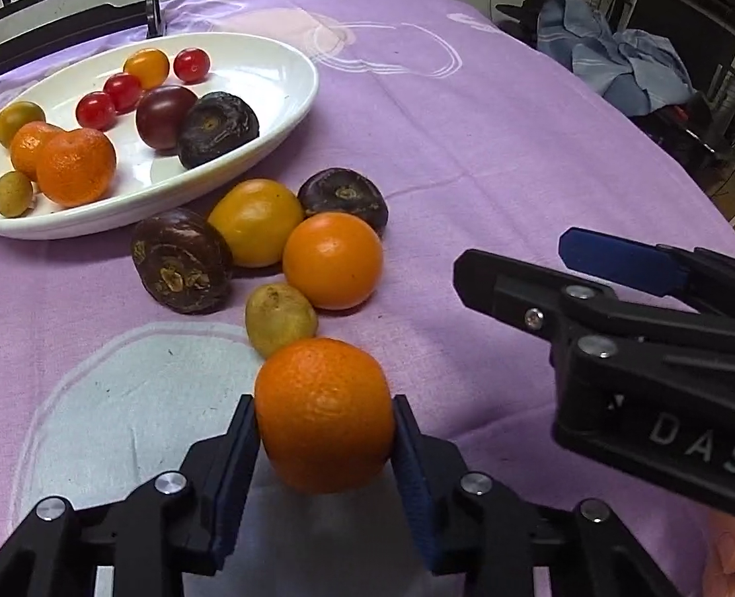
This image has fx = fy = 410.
> What is the depth value of the orange at <333, 260>? Measure in inches. Reply in plain English.
It's about 5.7 inches away.
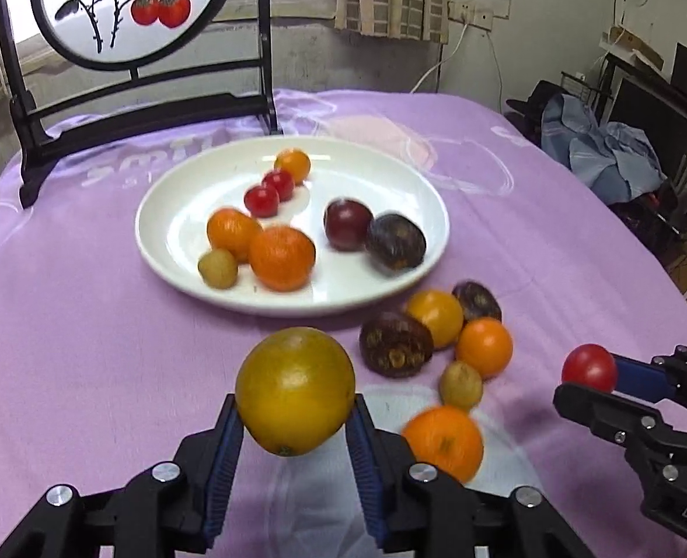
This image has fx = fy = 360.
> What is the depth value of the yellow-green citrus at <295, 391>? Measure in inches. Reply in plain English.
It's about 3.7 inches away.
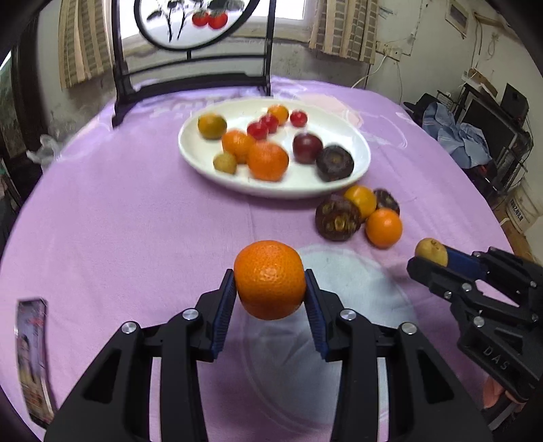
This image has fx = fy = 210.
> What is the depth value of the purple tablecloth at <135, 221>? Measure in inches. Reply in plain English.
It's about 7.3 inches away.
